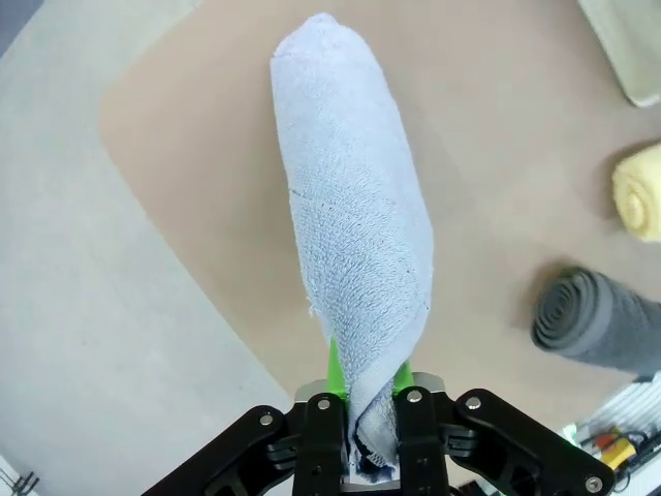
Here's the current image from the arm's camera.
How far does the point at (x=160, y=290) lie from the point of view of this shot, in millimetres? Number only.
1284

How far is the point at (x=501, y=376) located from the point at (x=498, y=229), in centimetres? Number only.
15.8

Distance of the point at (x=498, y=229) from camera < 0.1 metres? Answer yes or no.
No

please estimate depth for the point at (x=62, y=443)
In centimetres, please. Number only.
166.9

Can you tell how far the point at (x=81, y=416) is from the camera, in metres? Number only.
1.556

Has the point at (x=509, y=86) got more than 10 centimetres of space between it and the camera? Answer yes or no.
Yes

